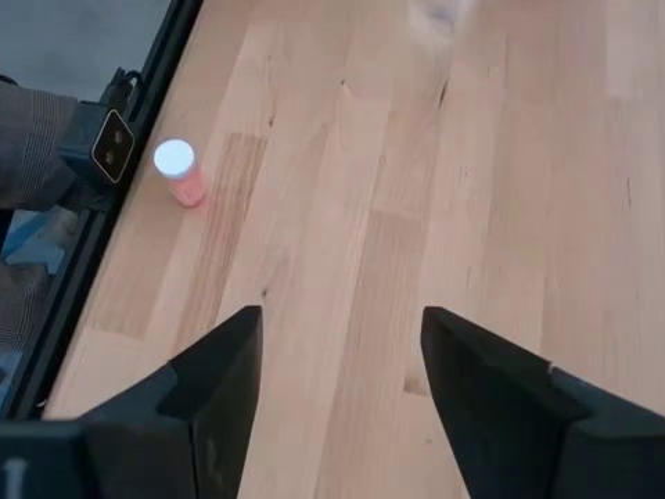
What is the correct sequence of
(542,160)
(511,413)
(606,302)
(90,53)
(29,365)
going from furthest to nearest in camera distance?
1. (90,53)
2. (542,160)
3. (606,302)
4. (29,365)
5. (511,413)

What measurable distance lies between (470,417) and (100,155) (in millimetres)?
304

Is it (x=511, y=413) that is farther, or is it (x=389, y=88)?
(x=389, y=88)

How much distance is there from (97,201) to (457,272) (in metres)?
0.283

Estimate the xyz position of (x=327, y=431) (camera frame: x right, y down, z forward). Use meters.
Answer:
(-0.004, 0.124, 0.306)

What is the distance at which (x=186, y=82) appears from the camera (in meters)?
0.383

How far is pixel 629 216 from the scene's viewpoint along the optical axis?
1.248 ft

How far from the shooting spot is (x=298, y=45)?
40.4 cm

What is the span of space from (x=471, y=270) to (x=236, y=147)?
212 mm

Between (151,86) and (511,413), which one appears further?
(151,86)

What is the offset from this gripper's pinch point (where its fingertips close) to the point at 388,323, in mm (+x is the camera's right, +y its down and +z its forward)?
(38, 36, 223)

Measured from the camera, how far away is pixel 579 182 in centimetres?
38.6

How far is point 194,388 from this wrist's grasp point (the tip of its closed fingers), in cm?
5.2

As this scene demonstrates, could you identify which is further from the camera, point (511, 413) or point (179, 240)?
point (179, 240)

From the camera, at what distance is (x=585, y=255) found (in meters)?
0.366

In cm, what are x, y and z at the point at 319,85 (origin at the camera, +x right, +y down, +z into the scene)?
(-1.2, -14.4, 39.3)

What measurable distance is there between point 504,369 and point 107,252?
325 mm

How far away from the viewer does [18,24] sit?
49.60 inches

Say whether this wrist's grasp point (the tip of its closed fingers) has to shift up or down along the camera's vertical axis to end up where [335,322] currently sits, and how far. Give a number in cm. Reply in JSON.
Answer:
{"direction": "down", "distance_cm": 3.5}

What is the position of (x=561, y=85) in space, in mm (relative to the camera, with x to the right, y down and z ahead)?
(206, -148, 416)

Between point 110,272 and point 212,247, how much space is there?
0.258 feet

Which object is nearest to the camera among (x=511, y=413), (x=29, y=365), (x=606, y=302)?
(x=511, y=413)

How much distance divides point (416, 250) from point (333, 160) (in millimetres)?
100

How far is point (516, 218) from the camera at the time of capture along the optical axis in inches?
14.57

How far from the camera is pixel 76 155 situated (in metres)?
0.291

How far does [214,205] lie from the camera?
0.349 meters

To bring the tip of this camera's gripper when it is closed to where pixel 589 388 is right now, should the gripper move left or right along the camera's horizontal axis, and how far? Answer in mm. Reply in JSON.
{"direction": "right", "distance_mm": 33}
